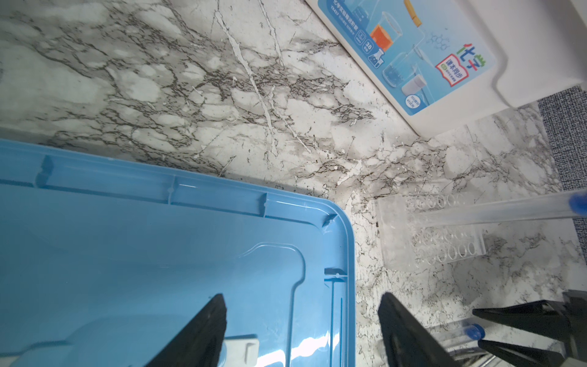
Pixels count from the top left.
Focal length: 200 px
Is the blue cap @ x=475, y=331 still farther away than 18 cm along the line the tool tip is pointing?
Nope.
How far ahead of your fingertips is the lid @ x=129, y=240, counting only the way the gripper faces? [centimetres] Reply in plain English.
The forward distance from the fingertips along the approach axis to the lid @ x=129, y=240 is 5.5 cm.
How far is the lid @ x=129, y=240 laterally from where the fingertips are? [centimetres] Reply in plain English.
The lateral offset of the lid @ x=129, y=240 from the gripper fingertips is 12.2 cm left.
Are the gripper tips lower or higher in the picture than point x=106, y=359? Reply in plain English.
In the picture, the gripper tips appear higher than point x=106, y=359.
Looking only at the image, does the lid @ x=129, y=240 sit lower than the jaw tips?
Nope.
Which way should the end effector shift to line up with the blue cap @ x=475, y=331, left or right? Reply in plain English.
To center on the blue cap @ x=475, y=331, the arm must translate right.
